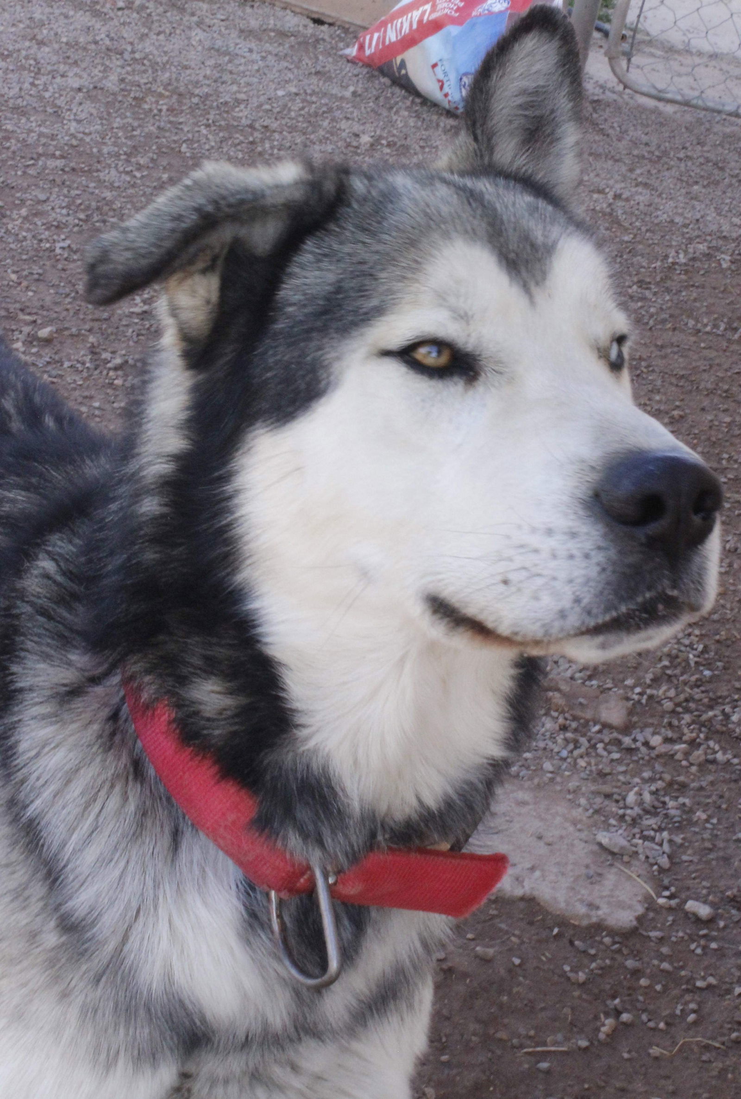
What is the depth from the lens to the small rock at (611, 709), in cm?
330.9
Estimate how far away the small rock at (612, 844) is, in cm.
291.4
